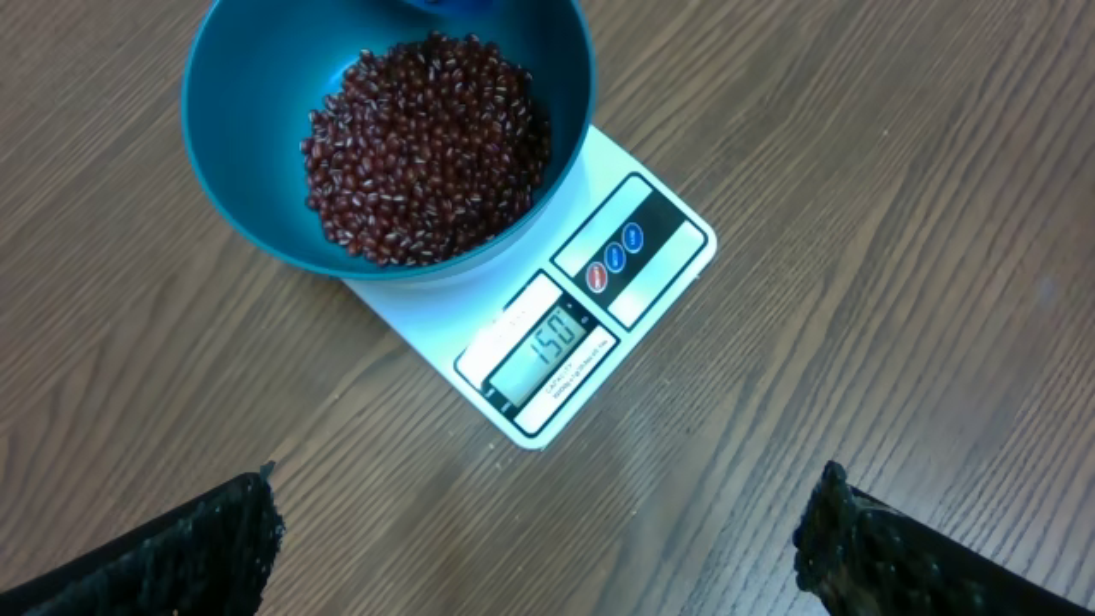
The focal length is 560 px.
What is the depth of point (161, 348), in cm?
30.5
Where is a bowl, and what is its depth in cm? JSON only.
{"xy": [276, 48], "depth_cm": 25.9}
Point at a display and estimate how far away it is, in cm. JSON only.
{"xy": [541, 351], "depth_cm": 28.2}
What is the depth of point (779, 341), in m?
0.297
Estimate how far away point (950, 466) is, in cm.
28.2
